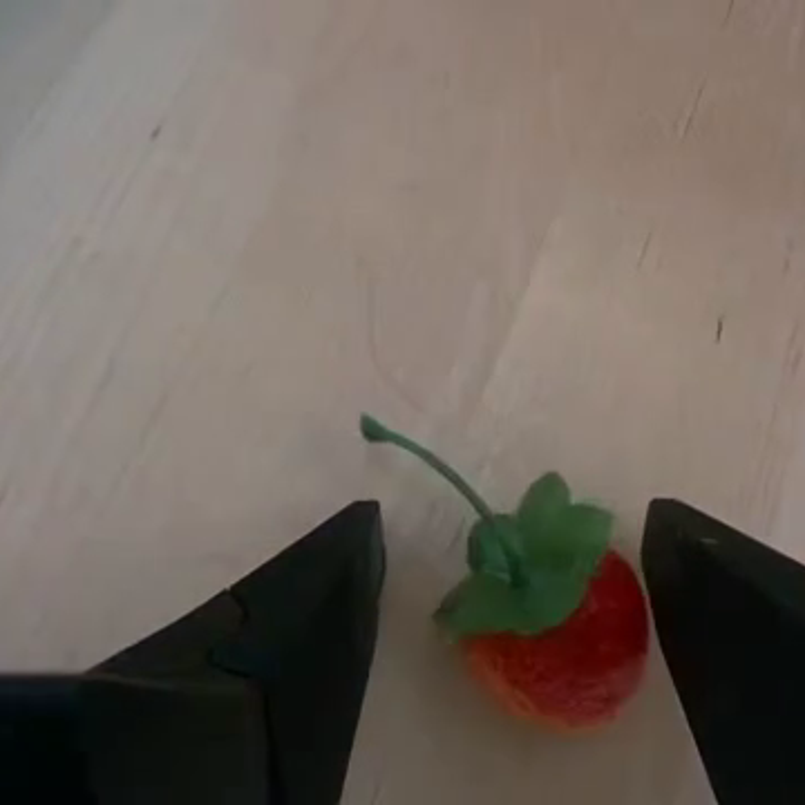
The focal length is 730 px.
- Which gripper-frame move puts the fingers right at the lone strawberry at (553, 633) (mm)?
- 6 millimeters to the right / 5 millimeters down / 16 millimeters back
